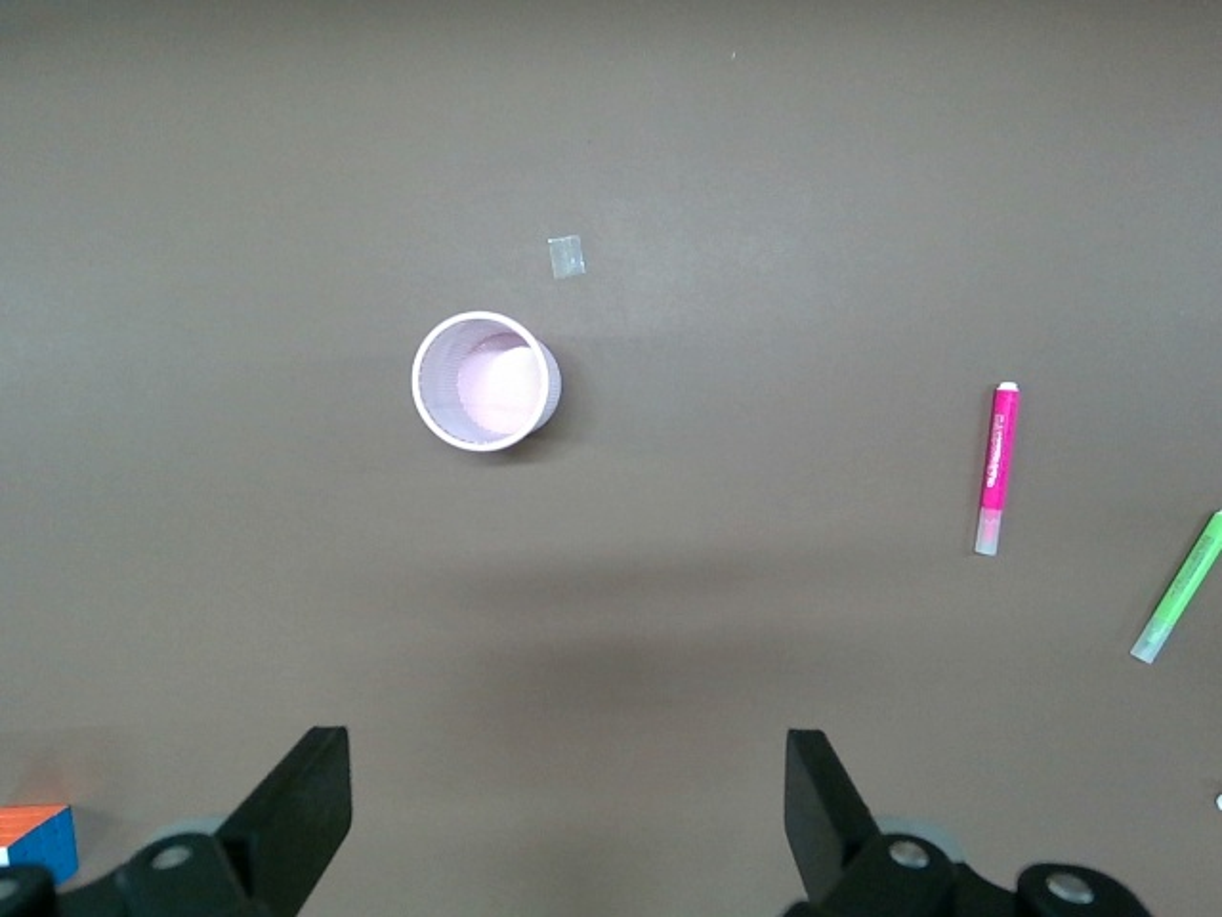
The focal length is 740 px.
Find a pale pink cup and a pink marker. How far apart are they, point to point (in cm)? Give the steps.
Pale pink cup: pixel (485, 379), depth ≈ 56.3 cm
Pink marker: pixel (997, 467), depth ≈ 55.7 cm
Difference in the image plane ≈ 39.3 cm
Depth difference = 56.3 - 55.7 = 0.6 cm
Distance = √(difference in the image plane² + depth difference²) = √(39.3² + 0.6²) = 39.3 cm
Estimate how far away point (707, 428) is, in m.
0.57
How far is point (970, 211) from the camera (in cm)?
54.4
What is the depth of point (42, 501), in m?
0.59
